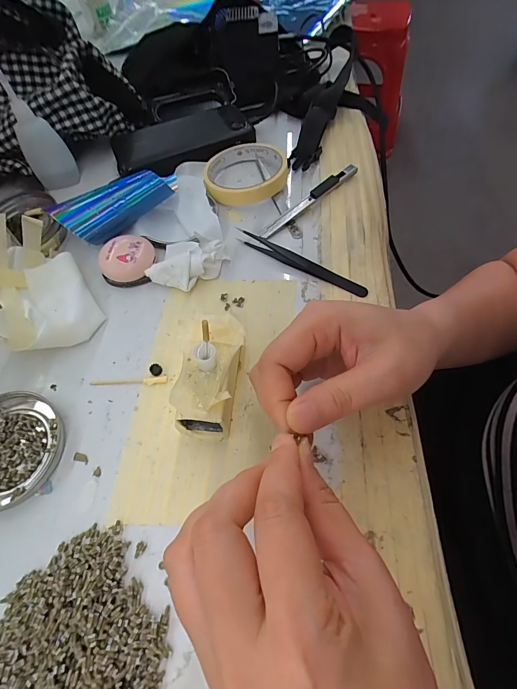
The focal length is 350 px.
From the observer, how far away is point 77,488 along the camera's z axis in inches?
8.93

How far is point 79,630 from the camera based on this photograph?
0.595 ft

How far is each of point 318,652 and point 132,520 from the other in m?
0.153

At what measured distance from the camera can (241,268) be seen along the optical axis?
316mm

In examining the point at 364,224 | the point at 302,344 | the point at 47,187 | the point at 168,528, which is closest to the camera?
the point at 302,344

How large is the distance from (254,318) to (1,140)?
0.344 metres

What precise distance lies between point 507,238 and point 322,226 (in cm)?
174.0

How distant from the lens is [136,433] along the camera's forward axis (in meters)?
0.244

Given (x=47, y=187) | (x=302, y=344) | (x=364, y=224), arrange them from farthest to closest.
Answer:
(x=47, y=187) > (x=364, y=224) > (x=302, y=344)

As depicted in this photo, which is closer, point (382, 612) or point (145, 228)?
point (382, 612)

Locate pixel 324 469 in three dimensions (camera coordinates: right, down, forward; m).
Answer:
(0.043, 0.082, 0.225)

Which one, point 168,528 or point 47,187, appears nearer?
point 168,528

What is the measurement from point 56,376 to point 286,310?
19.0cm

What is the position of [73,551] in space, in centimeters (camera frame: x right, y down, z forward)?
(-11.0, 12.3, 20.5)

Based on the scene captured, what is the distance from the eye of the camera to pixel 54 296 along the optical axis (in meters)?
0.279

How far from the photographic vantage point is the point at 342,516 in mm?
144

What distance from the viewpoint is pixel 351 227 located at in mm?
327

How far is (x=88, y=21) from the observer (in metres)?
0.604

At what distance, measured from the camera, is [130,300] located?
30.4 cm

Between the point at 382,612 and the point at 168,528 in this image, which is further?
the point at 168,528

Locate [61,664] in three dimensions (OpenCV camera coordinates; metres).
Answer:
(-0.101, 0.164, 0.177)

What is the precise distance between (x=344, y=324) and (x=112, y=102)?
1.300 ft

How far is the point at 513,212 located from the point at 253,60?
1676 mm
